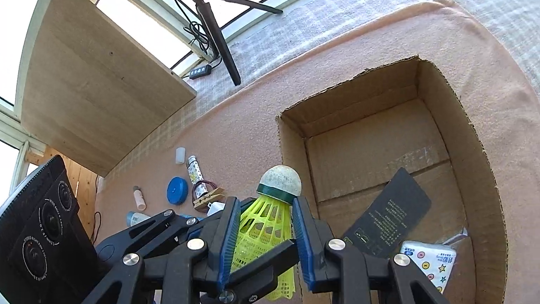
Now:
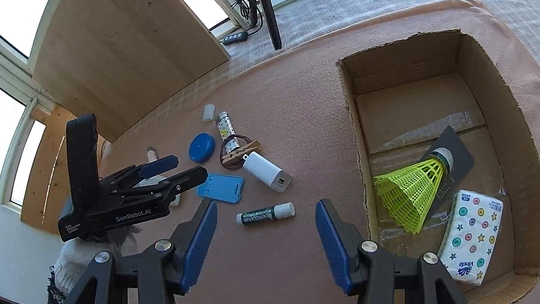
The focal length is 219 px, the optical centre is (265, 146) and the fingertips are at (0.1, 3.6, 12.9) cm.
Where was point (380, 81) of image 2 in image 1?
[329, 122]
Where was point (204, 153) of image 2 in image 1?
[179, 196]
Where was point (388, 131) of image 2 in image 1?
[338, 176]
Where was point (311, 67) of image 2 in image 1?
[266, 105]
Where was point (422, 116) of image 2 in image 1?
[376, 156]
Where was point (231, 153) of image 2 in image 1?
[200, 198]
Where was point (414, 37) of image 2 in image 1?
[360, 76]
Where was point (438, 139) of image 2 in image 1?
[389, 183]
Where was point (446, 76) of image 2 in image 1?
[406, 105]
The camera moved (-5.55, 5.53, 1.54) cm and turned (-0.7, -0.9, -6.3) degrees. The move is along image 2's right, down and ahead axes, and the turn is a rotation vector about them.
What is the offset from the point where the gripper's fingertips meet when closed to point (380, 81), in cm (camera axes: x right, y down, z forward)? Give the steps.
Match in image 1: (329, 122)
Lens distortion: too large to triangulate
Depth ≈ 22.4 cm
Right of the camera ≈ 13.5 cm
Down from the camera ≈ -7.7 cm
From the fingertips = (right, down, depth) − fingertips = (13.5, -7.7, 22.4) − (0.1, 3.6, 12.9) = (13.4, -11.3, 9.5) cm
Is that point where the fingertips would close? no
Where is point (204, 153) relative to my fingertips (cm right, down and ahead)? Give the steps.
Match in image 1: (179, 196)
Lens distortion: too large to triangulate
Depth ≈ 33.6 cm
Right of the camera ≈ -9.7 cm
Down from the camera ≈ 1.0 cm
From the fingertips = (right, down, depth) − fingertips = (-9.7, 1.0, 33.6) − (0.1, 3.6, 12.9) = (-9.8, -2.6, 20.7) cm
Is that point where the fingertips would close? no
